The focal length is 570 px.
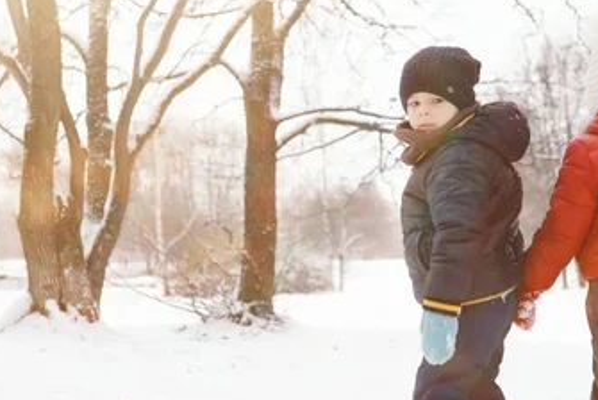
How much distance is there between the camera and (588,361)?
616 centimetres

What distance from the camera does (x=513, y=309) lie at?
7.56 ft

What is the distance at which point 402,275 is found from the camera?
1240 inches

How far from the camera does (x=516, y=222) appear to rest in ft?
7.56

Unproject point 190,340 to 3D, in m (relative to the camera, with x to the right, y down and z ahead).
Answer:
(-1.26, 1.61, 6.59)

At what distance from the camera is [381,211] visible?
142 ft

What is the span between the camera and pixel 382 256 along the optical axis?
5622 cm

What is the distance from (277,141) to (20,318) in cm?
407

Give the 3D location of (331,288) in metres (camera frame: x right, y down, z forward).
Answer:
(1.39, 3.82, 24.69)

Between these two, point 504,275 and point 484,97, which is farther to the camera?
point 484,97

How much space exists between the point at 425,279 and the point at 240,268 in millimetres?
6173

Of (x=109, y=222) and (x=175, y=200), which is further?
(x=175, y=200)

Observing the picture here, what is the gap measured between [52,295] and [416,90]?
15.8 feet

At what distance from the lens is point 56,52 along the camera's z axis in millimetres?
5808

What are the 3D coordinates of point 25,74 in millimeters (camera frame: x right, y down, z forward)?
(-2916, -1344, 5970)

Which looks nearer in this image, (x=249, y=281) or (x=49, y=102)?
(x=49, y=102)

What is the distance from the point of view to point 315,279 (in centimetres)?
2396

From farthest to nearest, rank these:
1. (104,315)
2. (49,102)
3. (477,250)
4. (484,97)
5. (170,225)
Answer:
(170,225) → (104,315) → (484,97) → (49,102) → (477,250)

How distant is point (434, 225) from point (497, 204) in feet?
0.87

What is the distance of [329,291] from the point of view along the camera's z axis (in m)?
23.8

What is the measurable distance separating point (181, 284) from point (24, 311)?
2.93 meters

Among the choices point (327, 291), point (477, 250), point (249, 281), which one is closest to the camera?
point (477, 250)

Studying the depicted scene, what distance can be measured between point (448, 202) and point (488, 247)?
26cm
